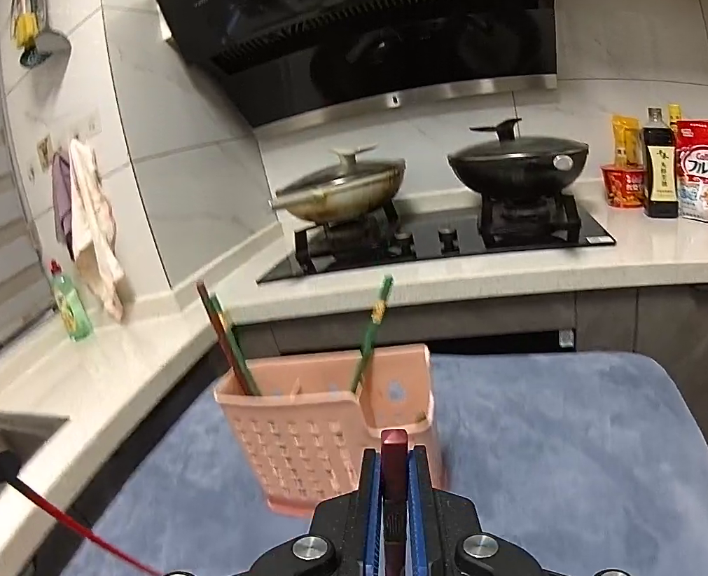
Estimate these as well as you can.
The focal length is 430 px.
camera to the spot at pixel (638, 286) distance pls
Roughly 64.6 cm from the viewpoint.
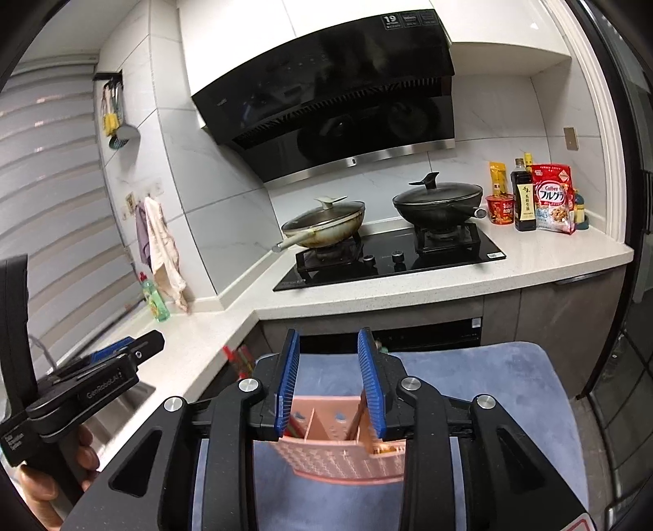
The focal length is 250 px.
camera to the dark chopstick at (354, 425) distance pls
Roughly 27.1 cm from the viewpoint.
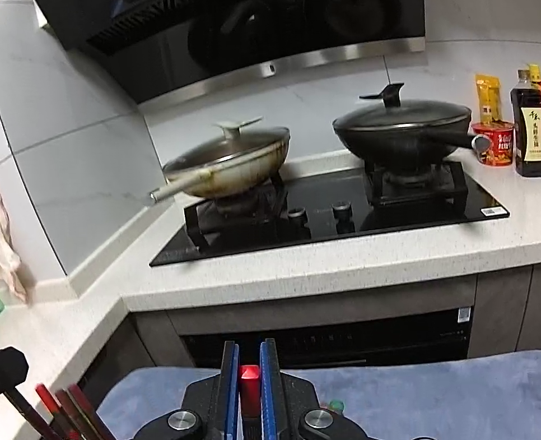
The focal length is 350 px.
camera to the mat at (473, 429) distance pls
Roughly 28.2 cm from the viewpoint.
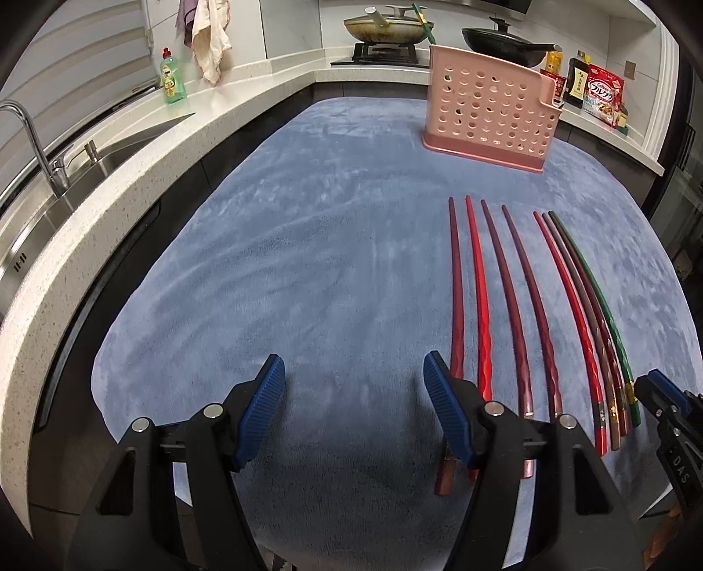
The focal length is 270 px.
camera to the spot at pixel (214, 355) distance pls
Roughly 15.3 cm from the viewpoint.
